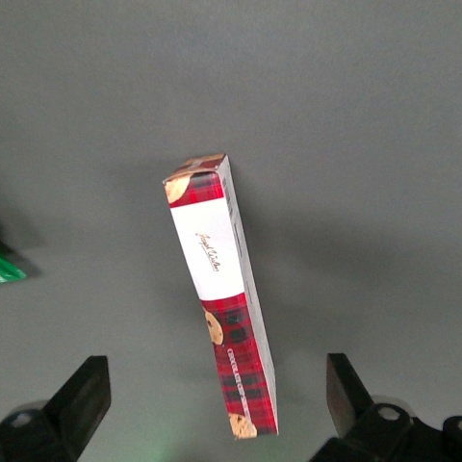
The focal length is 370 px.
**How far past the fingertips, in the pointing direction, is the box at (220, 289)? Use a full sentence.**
For the fingertips to be even with the box at (220, 289), the arm must advance 11.3 centimeters.

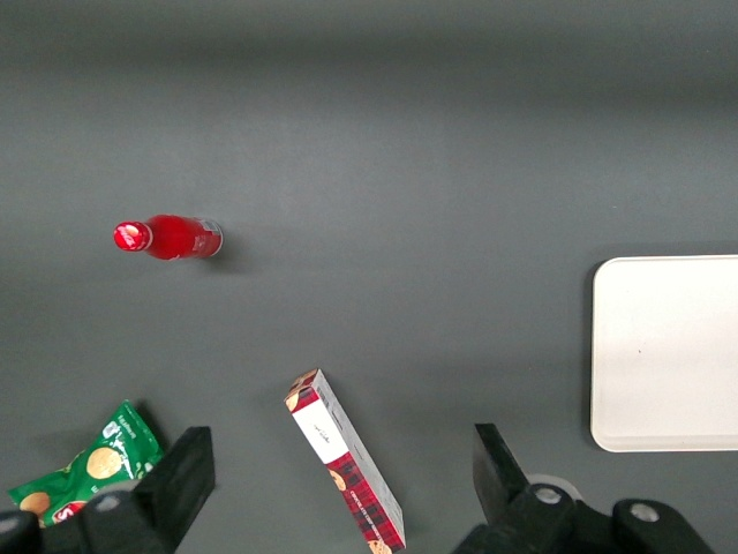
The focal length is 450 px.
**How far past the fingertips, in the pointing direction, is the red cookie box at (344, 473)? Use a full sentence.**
For the fingertips to be even with the red cookie box at (344, 473), the arm must advance 34.2 centimeters.

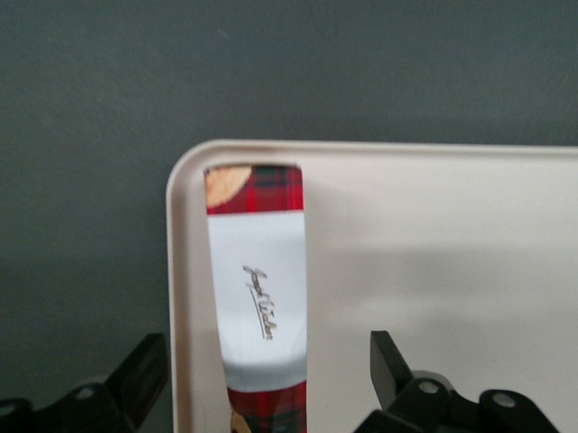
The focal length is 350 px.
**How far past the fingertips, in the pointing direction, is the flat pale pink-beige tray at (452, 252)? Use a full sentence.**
For the fingertips to be even with the flat pale pink-beige tray at (452, 252), the arm must advance 6.5 centimeters.

